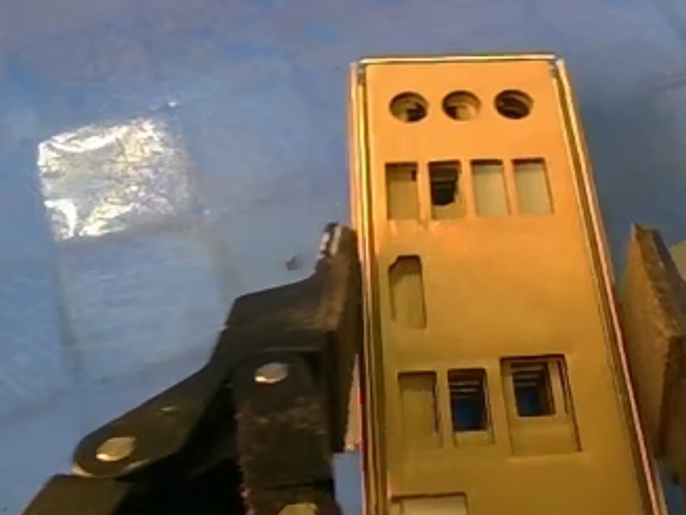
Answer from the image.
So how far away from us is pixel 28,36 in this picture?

approximately 28.0 centimetres

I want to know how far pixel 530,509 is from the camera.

approximately 14.1 centimetres

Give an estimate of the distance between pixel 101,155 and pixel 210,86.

approximately 3.6 centimetres

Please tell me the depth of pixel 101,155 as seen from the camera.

approximately 25.1 centimetres

